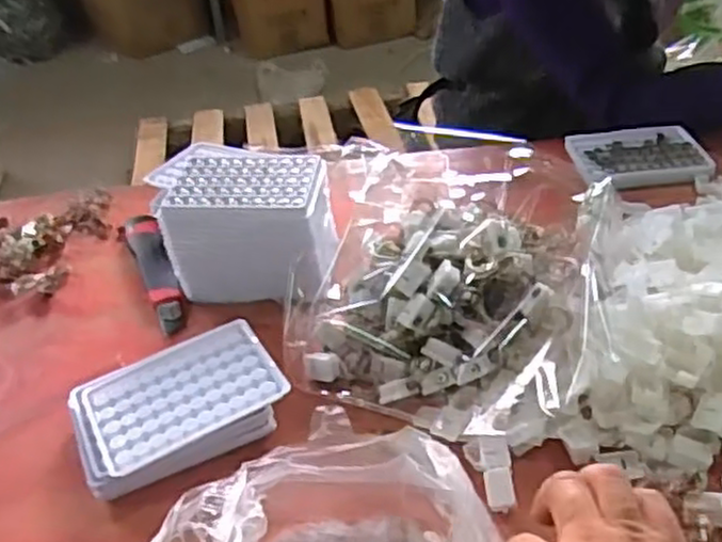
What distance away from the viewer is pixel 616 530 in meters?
0.379

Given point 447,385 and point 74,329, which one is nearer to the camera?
point 447,385

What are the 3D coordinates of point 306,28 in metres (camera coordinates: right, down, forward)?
(-0.180, -0.803, 2.547)

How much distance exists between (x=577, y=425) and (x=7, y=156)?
1.865m

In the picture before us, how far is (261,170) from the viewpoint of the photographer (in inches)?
26.64

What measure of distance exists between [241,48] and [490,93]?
5.903 feet

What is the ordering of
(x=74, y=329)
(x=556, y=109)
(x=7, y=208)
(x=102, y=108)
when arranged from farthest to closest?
(x=102, y=108)
(x=556, y=109)
(x=7, y=208)
(x=74, y=329)

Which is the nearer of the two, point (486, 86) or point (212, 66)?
point (486, 86)

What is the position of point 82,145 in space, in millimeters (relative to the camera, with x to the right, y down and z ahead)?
(-728, -328, 2013)

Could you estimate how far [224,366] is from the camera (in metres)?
0.565

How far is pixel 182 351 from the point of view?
0.585 meters

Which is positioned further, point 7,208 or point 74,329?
point 7,208

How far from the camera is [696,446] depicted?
19.92 inches

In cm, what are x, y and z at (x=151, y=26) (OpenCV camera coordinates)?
(-70.6, -82.6, 259.8)

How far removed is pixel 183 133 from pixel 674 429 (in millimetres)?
1667

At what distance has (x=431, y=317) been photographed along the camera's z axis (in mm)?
570

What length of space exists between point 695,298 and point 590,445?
0.429 feet

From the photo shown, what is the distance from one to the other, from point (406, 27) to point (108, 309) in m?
2.018

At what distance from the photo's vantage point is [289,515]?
0.492m

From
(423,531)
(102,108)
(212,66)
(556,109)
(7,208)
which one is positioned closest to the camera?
(423,531)

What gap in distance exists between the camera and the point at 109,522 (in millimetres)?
510

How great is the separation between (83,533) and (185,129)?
1.600 m

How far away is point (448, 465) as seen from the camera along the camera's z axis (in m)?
0.452
